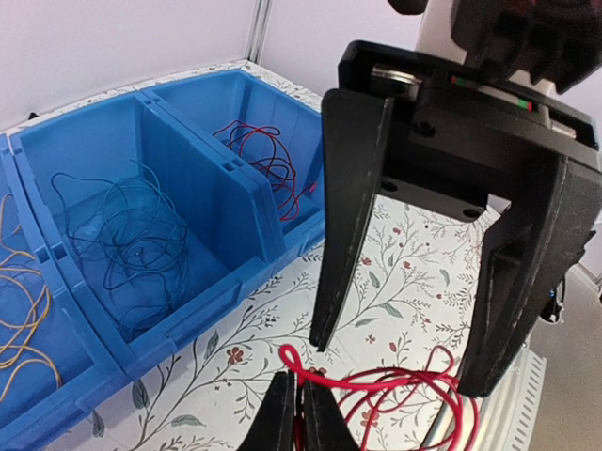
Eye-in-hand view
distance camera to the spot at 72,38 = 40 cm
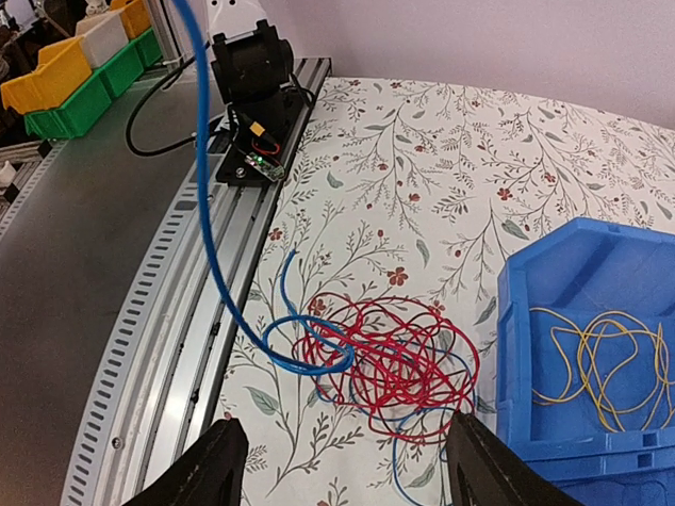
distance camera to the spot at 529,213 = 35 cm
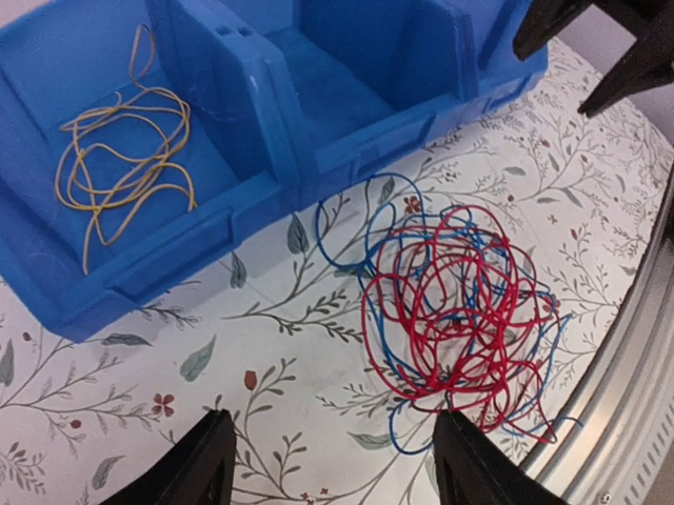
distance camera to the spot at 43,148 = 22 cm
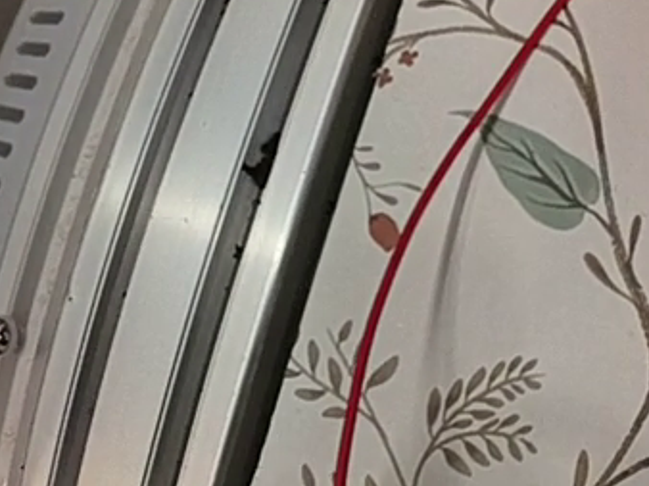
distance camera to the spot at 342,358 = 13 cm
